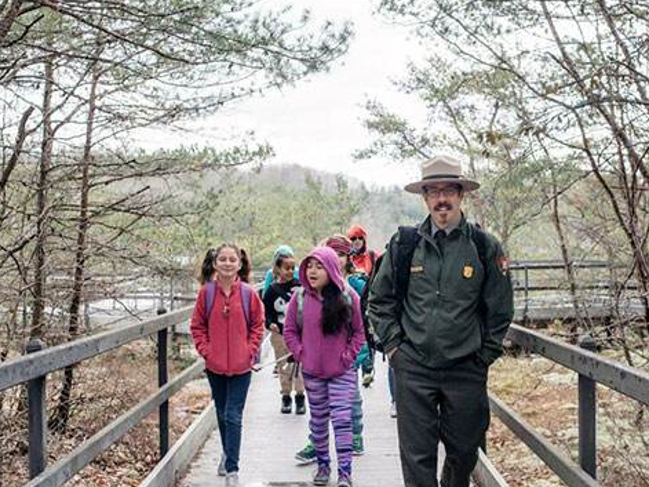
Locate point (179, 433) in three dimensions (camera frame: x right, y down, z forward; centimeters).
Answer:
(-187, 246, 1118)

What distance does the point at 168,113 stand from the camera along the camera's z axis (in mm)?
8624

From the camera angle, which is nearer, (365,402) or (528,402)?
(365,402)

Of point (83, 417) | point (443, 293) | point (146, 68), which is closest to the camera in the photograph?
point (443, 293)

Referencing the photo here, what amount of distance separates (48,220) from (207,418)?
2284 millimetres

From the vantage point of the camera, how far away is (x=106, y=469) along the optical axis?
9.77 meters

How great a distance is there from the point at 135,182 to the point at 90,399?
2331 millimetres

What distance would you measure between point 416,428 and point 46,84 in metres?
4.41

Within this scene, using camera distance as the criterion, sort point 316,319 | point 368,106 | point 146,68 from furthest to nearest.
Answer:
point 368,106
point 146,68
point 316,319

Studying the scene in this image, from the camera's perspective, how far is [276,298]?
813cm

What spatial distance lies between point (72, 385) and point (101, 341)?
5.13 meters

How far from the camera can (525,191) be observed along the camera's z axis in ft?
49.4

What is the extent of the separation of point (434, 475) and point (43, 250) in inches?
173

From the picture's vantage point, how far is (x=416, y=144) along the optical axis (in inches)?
865

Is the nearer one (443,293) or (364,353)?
(443,293)

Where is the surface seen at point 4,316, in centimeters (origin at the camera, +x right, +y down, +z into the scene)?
(-276, 63, 759)

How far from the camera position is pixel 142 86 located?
8.90 m

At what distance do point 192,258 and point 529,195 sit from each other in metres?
7.34

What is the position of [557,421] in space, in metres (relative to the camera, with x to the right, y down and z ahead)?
(3.55, 2.71, 12.92)

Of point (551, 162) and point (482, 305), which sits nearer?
point (482, 305)

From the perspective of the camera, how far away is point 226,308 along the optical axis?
6.22 m

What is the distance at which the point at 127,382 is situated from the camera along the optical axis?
434 inches

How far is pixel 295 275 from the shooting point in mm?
8379
